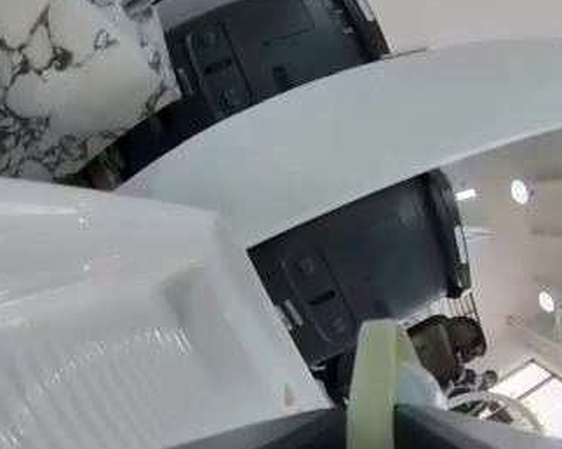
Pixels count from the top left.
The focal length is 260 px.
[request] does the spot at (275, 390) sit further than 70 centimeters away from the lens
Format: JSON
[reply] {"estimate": false}
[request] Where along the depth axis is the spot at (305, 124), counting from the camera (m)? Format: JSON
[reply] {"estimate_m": 0.45}
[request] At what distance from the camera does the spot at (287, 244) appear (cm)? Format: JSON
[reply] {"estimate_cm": 75}
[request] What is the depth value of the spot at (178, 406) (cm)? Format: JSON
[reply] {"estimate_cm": 25}
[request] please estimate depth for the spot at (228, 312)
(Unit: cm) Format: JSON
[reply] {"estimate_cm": 35}
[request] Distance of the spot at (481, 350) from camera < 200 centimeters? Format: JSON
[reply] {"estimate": true}
